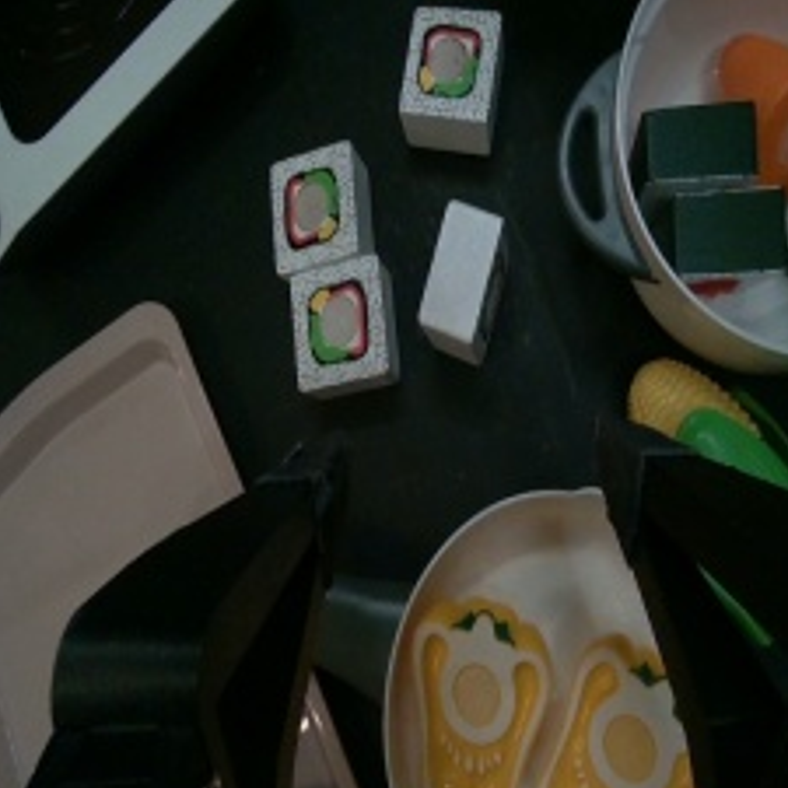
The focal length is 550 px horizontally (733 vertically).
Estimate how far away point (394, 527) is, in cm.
22.1
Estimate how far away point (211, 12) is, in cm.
22.6
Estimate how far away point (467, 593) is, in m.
0.203
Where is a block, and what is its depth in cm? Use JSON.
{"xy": [453, 68], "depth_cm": 21.9}
